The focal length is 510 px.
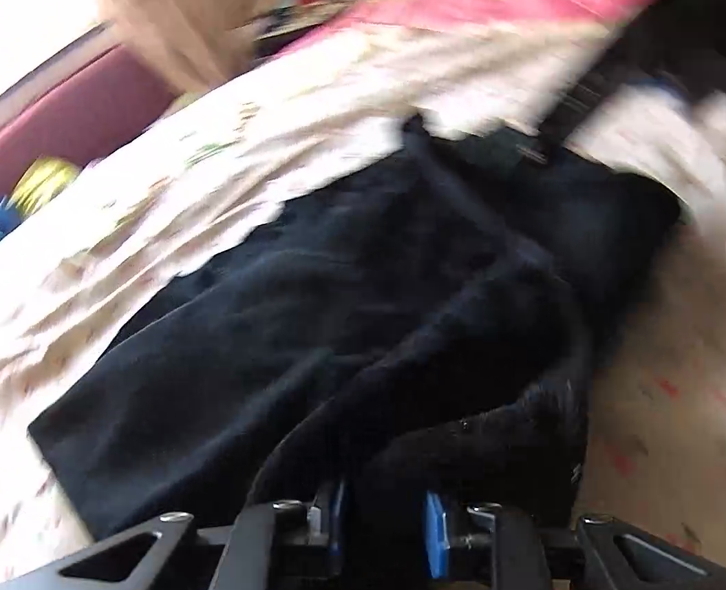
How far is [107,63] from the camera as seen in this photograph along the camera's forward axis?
179.5cm

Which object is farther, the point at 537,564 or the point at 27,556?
the point at 27,556

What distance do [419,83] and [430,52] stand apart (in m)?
0.132

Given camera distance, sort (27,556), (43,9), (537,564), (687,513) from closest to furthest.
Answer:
(537,564) < (687,513) < (27,556) < (43,9)

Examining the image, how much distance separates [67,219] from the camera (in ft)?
2.610

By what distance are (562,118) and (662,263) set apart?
96 mm

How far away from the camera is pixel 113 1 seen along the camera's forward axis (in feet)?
5.441

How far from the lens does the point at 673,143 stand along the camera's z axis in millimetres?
317

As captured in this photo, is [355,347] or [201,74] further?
[201,74]

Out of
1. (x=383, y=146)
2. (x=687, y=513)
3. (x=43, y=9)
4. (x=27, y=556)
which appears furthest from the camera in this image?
(x=43, y=9)

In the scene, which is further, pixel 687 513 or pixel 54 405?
pixel 54 405

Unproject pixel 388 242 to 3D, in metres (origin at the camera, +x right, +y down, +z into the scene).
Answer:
(0.014, -0.029, 0.285)

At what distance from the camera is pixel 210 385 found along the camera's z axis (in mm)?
261

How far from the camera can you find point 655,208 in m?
0.208

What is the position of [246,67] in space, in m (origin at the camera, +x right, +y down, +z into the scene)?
(-0.457, -0.911, 1.861)

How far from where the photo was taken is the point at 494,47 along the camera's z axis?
64.9 cm

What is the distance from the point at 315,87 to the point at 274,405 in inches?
25.70

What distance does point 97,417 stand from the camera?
0.263 meters

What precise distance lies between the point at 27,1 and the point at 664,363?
8.686ft

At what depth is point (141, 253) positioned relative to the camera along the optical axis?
0.499m

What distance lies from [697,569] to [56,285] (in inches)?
25.48

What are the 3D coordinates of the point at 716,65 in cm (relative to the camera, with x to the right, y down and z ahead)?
(14.5, -10.3, 16.2)
